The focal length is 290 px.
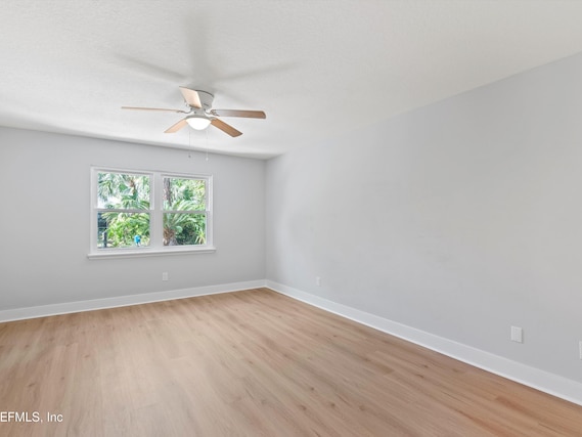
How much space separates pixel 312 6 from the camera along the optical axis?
5.26ft

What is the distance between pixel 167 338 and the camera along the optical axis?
3063mm

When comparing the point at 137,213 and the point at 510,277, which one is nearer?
the point at 510,277

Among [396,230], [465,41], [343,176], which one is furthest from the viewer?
[343,176]

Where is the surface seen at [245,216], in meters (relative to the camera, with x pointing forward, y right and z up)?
(5.43, -0.87, 0.04)

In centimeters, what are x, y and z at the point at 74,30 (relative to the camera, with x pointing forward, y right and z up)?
(172, -135, 117)

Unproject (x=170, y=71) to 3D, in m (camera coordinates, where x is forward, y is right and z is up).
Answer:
(2.25, -0.97, 1.17)

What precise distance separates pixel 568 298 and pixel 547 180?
88cm

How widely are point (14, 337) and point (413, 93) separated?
4840 mm

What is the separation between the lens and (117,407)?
6.22 feet

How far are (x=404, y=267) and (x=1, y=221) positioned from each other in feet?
16.1

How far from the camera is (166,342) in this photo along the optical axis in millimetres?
2961

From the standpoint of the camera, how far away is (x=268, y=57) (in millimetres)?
2098

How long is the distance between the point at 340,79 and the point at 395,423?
255 centimetres

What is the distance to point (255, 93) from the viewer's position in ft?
8.83

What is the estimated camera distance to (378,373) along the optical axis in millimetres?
2466

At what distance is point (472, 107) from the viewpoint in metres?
2.71

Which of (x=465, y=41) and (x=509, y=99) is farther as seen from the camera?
(x=509, y=99)

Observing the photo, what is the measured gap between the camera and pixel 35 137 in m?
3.63

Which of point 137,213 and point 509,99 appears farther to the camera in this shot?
point 137,213

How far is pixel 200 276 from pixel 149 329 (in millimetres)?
1619

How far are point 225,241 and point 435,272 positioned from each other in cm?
345

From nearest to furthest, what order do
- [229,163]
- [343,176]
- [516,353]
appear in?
1. [516,353]
2. [343,176]
3. [229,163]
